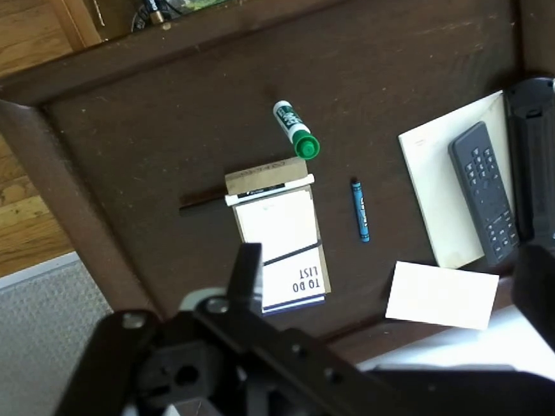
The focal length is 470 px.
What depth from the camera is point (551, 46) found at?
1.424 feet

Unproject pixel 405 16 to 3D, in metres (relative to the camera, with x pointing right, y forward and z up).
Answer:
(0.118, 0.427, 0.177)

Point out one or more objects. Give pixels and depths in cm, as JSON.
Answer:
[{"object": "long black case", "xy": [534, 164], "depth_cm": 46.9}, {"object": "black remote", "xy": [483, 190], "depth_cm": 48.0}, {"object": "blank white card", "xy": [440, 294], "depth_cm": 55.9}, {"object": "small blue crayon", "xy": [360, 212], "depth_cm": 50.2}, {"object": "pale booklet", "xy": [432, 177], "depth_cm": 49.6}]

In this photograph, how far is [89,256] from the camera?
1.484 ft

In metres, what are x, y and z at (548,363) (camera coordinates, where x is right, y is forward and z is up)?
(0.308, 0.523, -0.177)

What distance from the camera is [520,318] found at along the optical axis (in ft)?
1.900

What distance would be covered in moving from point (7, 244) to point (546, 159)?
3.968 ft

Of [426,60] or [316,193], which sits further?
[316,193]

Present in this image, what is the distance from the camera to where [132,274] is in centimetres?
49.0

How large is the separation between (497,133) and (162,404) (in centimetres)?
46.6

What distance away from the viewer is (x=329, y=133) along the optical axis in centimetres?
46.5

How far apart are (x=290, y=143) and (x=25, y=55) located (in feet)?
2.691

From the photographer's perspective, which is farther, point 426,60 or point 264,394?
point 426,60

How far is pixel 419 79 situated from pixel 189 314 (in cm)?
40.4

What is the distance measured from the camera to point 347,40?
0.428m

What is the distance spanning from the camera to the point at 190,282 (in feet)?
1.690

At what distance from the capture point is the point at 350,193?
0.497 metres

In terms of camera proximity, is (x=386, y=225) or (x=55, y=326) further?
(x=55, y=326)
